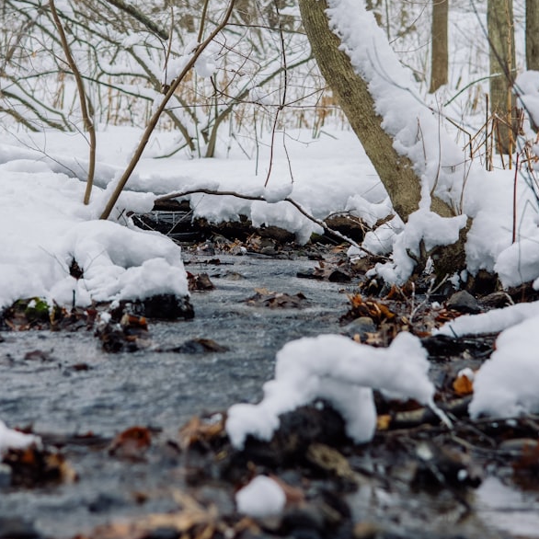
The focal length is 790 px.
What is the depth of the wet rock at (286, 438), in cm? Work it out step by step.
Edges: (240, 456), (340, 415)
True size ≈ 26.5 cm
Size in pixels = √((340 - 240)² + (456 - 415)²) = 108 px
Depth = focal length × true size / size in pixels = 790 × 26.5 / 108 = 193.8 cm
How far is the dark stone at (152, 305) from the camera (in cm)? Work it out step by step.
Edges: (111, 308), (194, 308)
True size ≈ 39.1 cm
Size in pixels = 194 - 111 = 83 px
Depth = focal length × true size / size in pixels = 790 × 39.1 / 83 = 372.2 cm
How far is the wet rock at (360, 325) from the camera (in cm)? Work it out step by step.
Edges: (343, 332), (376, 324)
True size ≈ 14.7 cm
Size in pixels = √((376 - 343)² + (332 - 324)²) = 34 px
Depth = focal length × true size / size in pixels = 790 × 14.7 / 34 = 341.6 cm
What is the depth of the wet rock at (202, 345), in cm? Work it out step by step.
Edges: (170, 350), (228, 348)
True size ≈ 22.8 cm
Size in pixels = √((228 - 170)² + (350 - 348)²) = 58 px
Depth = focal length × true size / size in pixels = 790 × 22.8 / 58 = 310.6 cm
